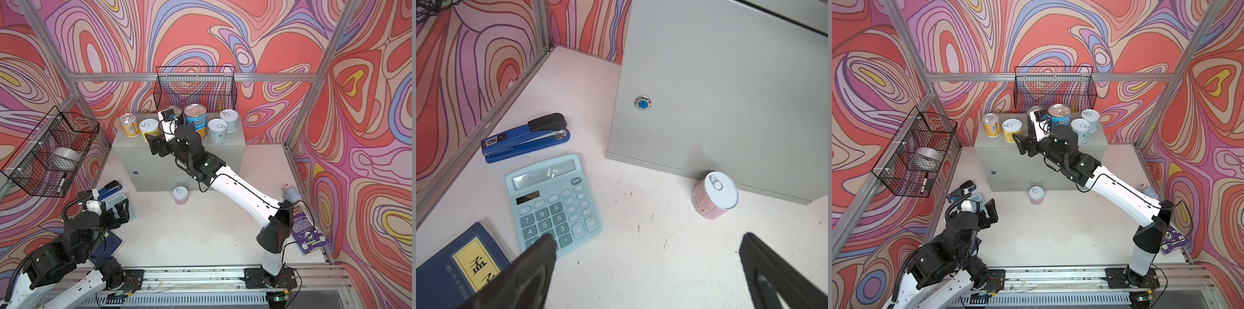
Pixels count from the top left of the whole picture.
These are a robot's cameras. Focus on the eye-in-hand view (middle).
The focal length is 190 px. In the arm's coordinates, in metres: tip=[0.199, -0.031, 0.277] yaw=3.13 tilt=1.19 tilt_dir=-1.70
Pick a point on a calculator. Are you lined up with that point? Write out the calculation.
Calculator: at (553, 202)
Where the gripper would land if lowered straight down: (594, 290)
Offset right in the image ≈ -0.089 m
Offset up in the image ≈ 0.110 m
Image right, in the arm's axes = (cos(yaw), sin(yaw)) = (cos(3.13), sin(3.13)) = (-1.000, 0.012)
Image up, in the arm's axes = (-sin(yaw), cos(yaw)) = (-0.012, -1.000)
Move = offset right × image right + offset up × image up = -0.089 × (-1.000, 0.012) + 0.110 × (-0.012, -1.000) = (0.088, -0.111) m
Target = tip + move = (0.199, -0.031) + (0.088, -0.111) = (0.287, -0.142) m
Length of the move = √(0.088² + (-0.111)²) = 0.142 m
Lined up (within 0.02 m)? 0.142 ≥ 0.02, so no
